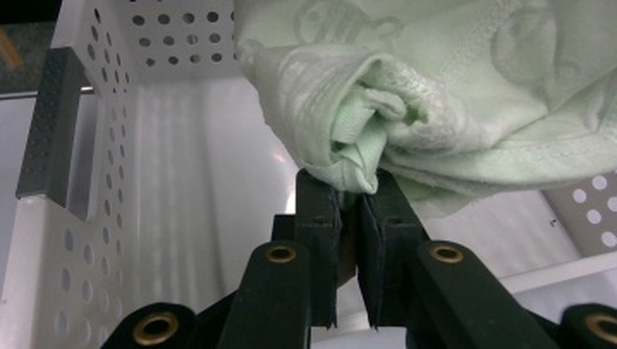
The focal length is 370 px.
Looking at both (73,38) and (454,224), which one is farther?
(454,224)

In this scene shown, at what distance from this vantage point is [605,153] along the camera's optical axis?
3.42 inches

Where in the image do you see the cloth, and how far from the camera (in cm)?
[463,76], 9.2 cm

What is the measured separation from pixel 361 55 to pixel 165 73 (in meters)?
0.215

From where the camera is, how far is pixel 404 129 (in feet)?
0.272

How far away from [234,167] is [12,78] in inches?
48.27

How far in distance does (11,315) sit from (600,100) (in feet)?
0.551

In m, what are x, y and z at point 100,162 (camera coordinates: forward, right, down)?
(0.179, -0.100, -0.006)

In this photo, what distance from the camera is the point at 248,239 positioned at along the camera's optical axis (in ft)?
0.700

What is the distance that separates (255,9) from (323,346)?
15.9 cm

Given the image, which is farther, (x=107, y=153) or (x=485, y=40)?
(x=107, y=153)

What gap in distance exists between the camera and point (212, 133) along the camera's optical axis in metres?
0.251

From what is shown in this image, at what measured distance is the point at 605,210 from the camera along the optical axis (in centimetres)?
21.5

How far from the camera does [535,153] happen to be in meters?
0.085

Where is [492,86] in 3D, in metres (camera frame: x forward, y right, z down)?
(0.091, 0.045, -0.022)

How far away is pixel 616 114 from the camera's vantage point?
88 mm

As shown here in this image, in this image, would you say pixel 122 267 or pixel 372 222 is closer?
pixel 372 222

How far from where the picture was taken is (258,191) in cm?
23.1
